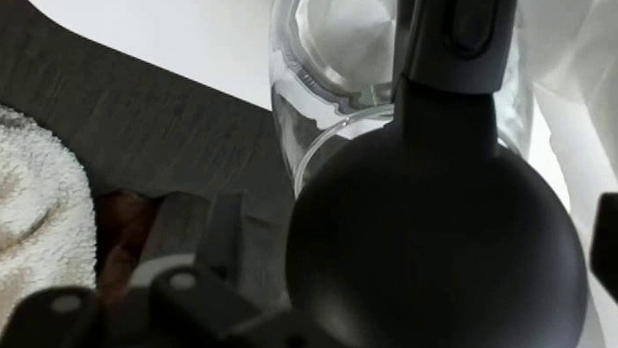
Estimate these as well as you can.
What's the spatial distance between the spot at column 575, row 66 and the lid at column 438, row 245?
Somewhere around 29.9 cm.
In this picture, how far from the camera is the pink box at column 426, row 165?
I'd need a view that shows the pink box, and this one doesn't.
I want to know how far the spot at column 302, row 17 is from the camera.
It's 41.3 cm away.
